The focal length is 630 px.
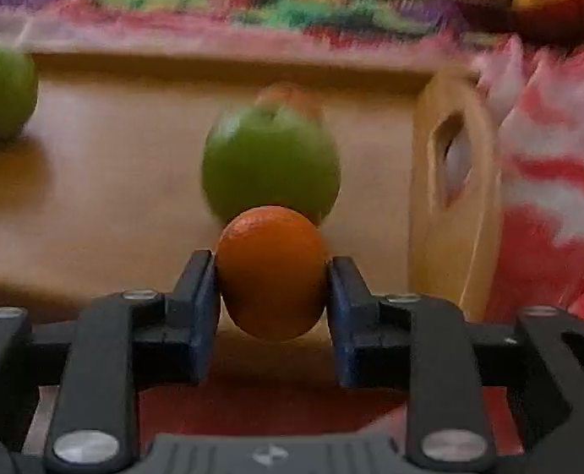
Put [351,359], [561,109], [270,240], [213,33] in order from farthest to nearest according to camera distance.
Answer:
[213,33]
[561,109]
[270,240]
[351,359]

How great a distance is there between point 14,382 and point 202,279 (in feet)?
0.145

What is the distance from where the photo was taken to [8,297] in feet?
0.692

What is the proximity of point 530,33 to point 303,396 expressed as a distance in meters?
0.410

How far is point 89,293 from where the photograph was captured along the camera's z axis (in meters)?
0.206

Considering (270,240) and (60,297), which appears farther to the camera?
(60,297)

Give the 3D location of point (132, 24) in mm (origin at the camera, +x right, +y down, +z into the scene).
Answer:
(-142, -185, 524)

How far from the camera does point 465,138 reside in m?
0.311

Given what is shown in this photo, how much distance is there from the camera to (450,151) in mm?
314

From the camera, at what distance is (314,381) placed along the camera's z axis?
0.203 m

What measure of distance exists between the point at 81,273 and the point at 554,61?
0.379 m

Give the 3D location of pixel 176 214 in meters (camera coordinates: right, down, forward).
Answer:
(-0.052, -0.010, 0.281)

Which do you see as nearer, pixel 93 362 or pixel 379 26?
pixel 93 362

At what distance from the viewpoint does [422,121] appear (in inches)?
13.52

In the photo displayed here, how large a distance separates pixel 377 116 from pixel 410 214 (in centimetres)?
10.4

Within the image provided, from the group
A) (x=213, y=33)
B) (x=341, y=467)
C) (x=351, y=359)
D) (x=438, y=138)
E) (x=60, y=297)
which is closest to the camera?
(x=341, y=467)

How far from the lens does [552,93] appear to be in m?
0.384

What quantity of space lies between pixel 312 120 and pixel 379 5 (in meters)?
0.372

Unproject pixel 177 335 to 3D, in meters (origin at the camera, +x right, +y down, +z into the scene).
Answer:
(-0.018, 0.016, 0.097)

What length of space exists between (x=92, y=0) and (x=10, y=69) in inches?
12.07

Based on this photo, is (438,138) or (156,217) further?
(438,138)

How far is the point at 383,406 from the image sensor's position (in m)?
0.199

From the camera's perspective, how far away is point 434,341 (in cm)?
8.6
